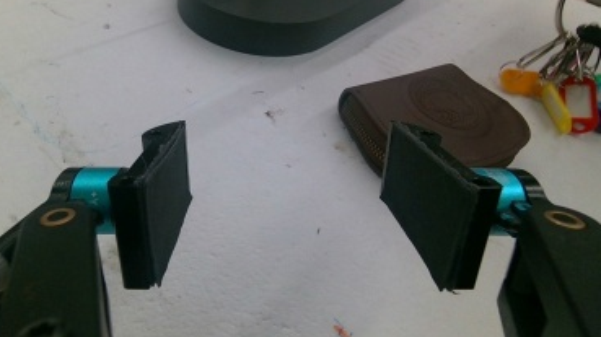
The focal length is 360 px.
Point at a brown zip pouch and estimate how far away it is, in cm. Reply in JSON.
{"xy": [434, 98], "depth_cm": 23.0}
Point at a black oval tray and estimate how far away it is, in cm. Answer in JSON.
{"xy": [271, 0], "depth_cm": 34.7}
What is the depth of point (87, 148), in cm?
20.2
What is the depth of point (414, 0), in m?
0.39
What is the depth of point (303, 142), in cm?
22.7
